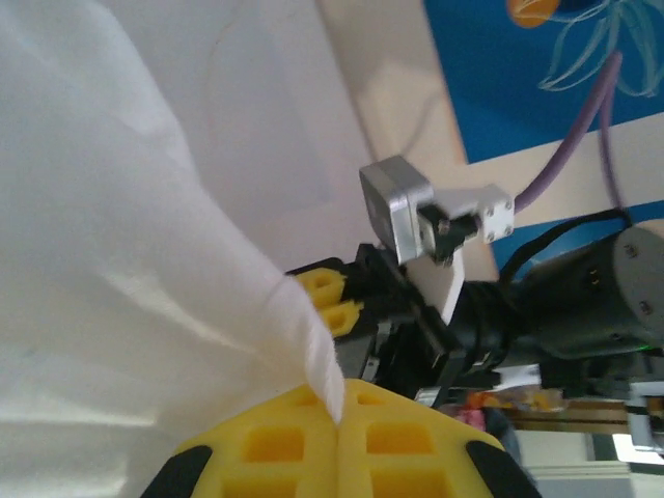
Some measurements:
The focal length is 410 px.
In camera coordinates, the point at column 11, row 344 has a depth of 174 mm.
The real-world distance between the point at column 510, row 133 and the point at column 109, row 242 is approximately 573 mm.
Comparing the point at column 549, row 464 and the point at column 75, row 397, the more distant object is the point at column 549, row 464.
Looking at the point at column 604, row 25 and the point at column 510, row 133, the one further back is the point at column 510, row 133.
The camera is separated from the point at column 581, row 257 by 204 mm.
